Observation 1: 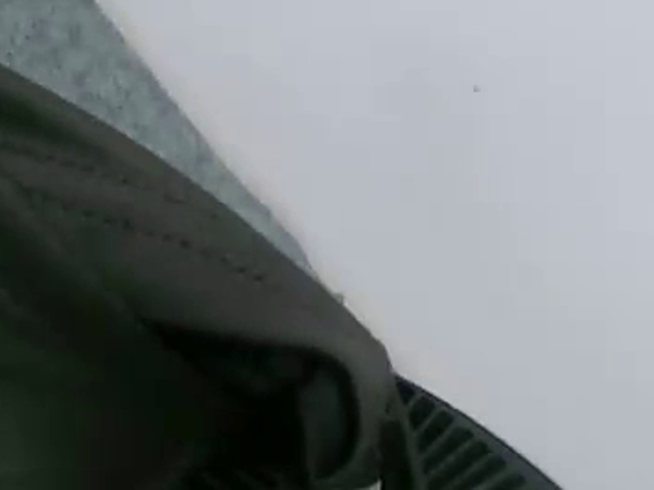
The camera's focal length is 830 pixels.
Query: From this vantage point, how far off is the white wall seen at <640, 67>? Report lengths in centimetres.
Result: 27.7 centimeters
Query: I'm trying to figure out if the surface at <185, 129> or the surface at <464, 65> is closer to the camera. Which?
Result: the surface at <464, 65>
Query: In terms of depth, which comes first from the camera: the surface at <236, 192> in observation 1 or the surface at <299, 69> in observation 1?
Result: the surface at <299, 69> in observation 1
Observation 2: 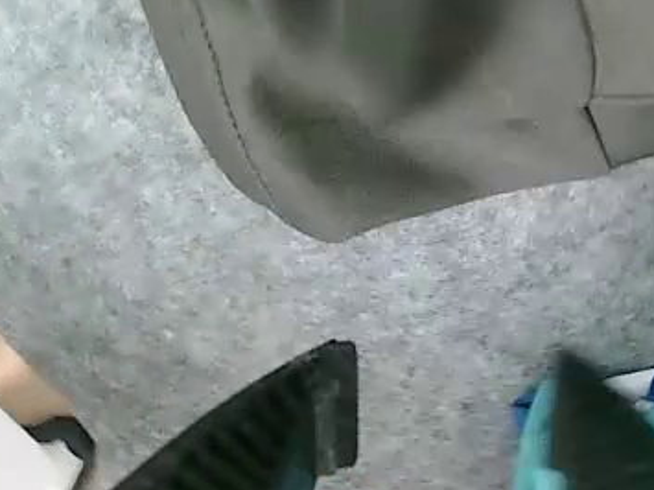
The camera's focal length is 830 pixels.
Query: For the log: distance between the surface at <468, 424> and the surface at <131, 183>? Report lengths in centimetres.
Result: 11.7 centimeters
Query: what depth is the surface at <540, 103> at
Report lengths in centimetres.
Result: 19.5 centimeters
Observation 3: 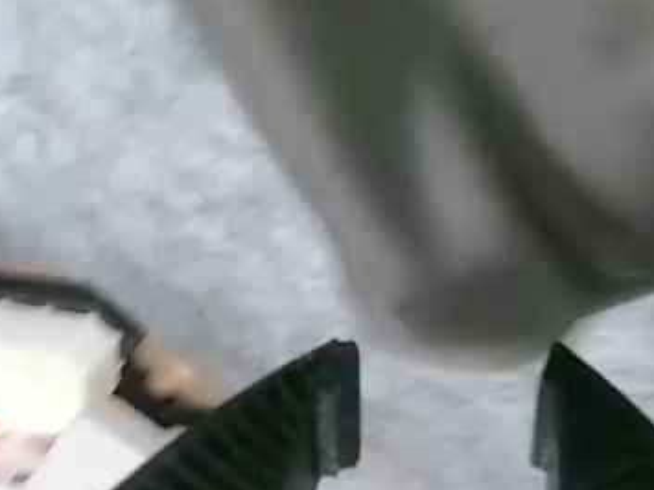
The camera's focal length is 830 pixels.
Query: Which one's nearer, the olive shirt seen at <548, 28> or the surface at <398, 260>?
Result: the olive shirt seen at <548, 28>
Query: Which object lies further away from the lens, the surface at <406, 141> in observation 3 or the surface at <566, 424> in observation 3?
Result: the surface at <406, 141> in observation 3
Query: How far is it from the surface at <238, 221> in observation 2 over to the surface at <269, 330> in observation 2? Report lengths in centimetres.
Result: 3.4 centimeters
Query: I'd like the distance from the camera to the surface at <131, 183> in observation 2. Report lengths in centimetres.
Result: 22.1 centimeters
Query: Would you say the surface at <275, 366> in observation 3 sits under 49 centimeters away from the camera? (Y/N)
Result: Y
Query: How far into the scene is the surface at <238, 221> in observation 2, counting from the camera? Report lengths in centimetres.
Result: 22.2 centimeters
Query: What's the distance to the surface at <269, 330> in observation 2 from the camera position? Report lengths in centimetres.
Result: 23.6 centimeters
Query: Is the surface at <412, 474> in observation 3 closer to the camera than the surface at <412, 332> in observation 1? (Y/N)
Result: Y
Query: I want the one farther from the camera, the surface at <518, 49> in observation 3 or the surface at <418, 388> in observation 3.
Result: the surface at <418, 388> in observation 3
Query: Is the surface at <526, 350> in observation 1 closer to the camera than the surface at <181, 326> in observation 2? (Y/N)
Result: N
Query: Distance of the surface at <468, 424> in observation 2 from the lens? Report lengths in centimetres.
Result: 24.3 centimeters
